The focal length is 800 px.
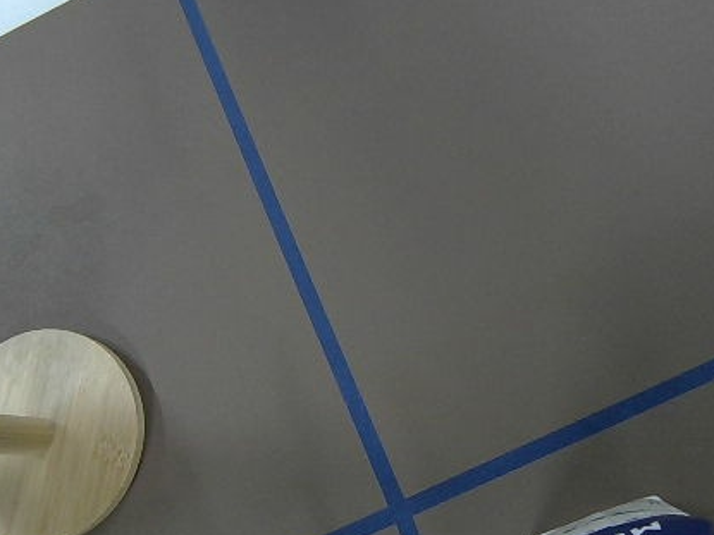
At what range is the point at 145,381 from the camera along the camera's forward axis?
0.49 m

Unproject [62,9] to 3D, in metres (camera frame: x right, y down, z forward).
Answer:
(-0.202, -0.178, 0.566)

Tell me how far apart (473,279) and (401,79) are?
135 millimetres

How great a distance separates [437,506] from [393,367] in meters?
0.08

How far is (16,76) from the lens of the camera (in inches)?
22.11

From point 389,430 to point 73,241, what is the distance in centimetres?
23.9

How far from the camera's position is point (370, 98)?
499 mm

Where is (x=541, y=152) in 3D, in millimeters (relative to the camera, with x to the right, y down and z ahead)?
(108, -68, 467)

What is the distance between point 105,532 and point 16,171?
0.24m

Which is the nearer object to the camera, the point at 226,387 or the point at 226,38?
the point at 226,387

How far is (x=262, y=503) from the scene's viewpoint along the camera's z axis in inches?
18.02

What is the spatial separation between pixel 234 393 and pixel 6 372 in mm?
143

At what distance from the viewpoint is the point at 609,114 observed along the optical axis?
463 mm

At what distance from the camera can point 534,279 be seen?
1.482 feet

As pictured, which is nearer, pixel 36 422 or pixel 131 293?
pixel 36 422

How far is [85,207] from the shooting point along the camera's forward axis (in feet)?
1.73

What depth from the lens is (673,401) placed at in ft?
1.38

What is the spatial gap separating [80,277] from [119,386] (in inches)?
3.19

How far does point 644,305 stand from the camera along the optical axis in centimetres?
43.5

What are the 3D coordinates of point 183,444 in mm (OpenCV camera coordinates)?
(-102, 105, 476)

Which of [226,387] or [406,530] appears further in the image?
[226,387]

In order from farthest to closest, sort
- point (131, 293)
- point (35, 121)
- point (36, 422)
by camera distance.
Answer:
point (35, 121)
point (131, 293)
point (36, 422)

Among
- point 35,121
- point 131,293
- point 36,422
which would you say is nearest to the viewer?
point 36,422
